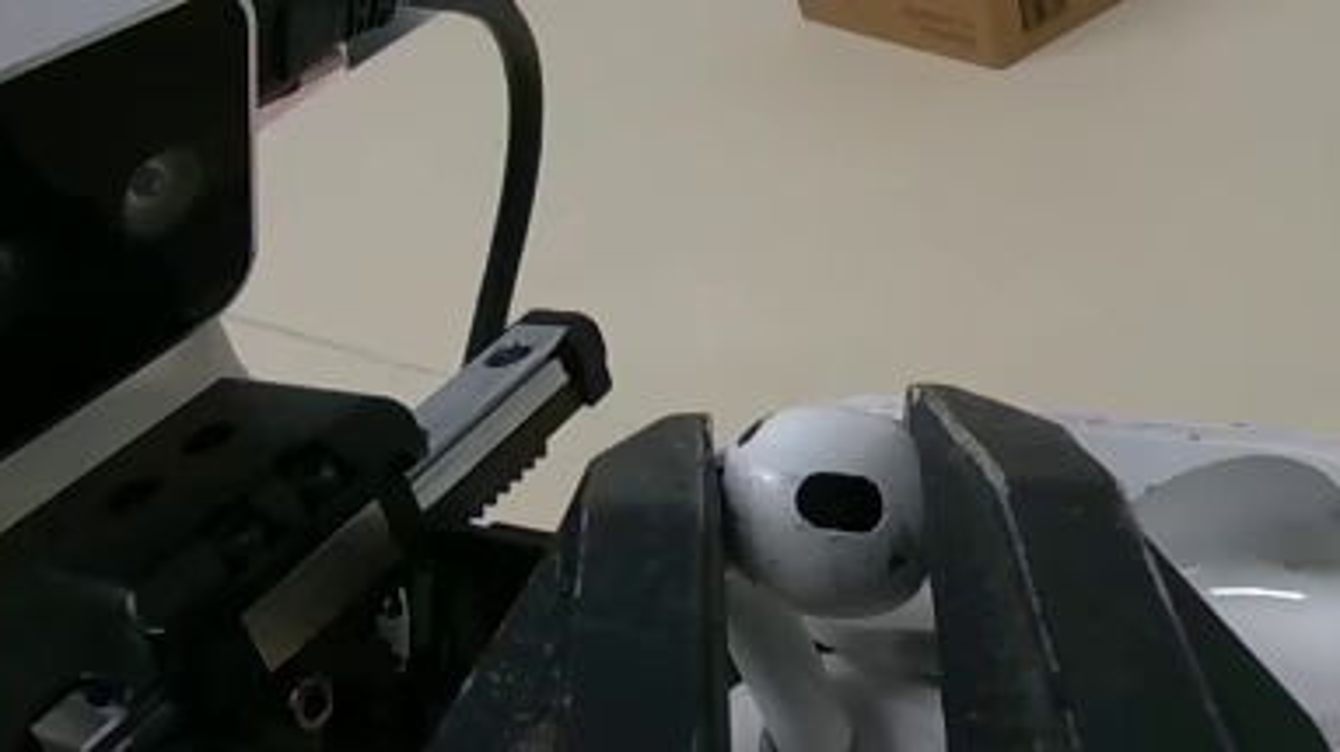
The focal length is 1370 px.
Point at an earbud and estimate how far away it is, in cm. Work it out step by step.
Pixel: (823, 480)
Endpoints: (823, 407), (823, 617)
Apparent size = 617 - 407 = 210 px
True size ≈ 1.4 cm
Depth = focal length · true size / apparent size = 1370 · 1.4 / 210 = 9.1 cm
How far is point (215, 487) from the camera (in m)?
0.138
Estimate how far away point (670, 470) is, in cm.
8.3
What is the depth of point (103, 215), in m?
0.124
